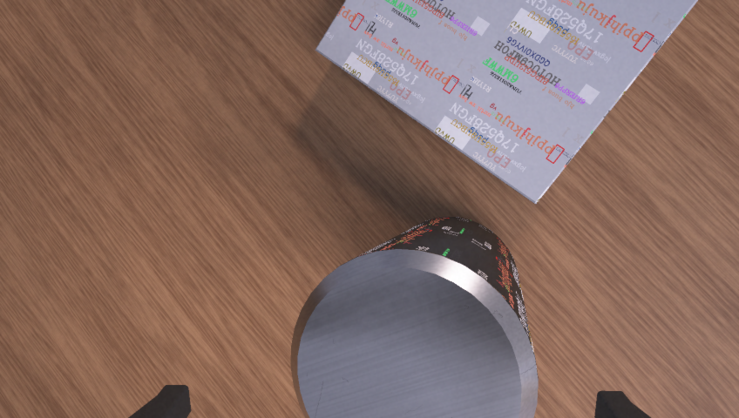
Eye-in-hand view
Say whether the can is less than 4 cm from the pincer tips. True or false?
true
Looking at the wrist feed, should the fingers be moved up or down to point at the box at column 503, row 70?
up
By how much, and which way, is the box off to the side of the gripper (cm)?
4.9 cm right
